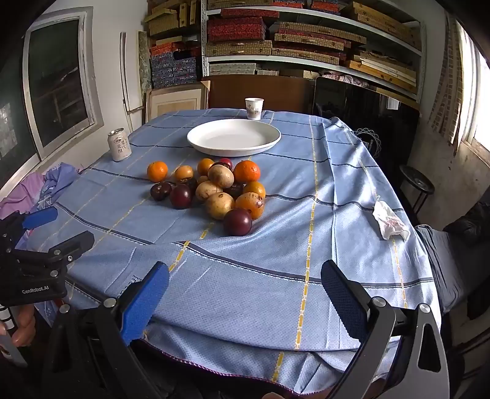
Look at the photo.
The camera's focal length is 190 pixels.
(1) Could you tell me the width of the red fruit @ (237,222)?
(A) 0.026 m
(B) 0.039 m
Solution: B
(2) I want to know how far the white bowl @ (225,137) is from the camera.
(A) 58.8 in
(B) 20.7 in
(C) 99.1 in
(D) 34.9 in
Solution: B
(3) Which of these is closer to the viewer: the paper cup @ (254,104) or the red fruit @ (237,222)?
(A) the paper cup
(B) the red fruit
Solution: B
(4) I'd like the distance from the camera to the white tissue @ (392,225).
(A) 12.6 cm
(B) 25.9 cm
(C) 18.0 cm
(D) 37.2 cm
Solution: B
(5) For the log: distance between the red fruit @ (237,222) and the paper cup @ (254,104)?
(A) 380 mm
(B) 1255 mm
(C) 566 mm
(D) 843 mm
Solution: C
